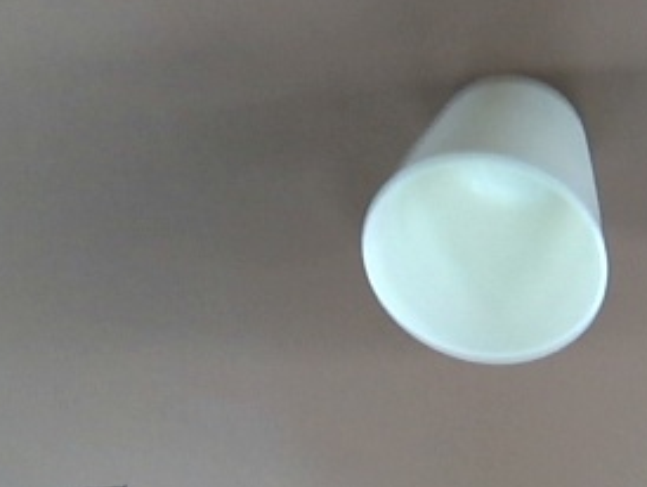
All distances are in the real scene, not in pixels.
* **measured distance point (x=499, y=445) to point (x=397, y=98):** 18.0cm
* **point (x=211, y=3) camera distance:** 34.1cm
* **point (x=397, y=98) observed depth:** 34.1cm
* **point (x=549, y=308) distance from point (x=622, y=157):** 7.4cm
* **camera depth of point (x=499, y=445):** 42.7cm
* **point (x=549, y=308) camera range:** 29.3cm
* **distance camera to point (x=289, y=417):** 45.3cm
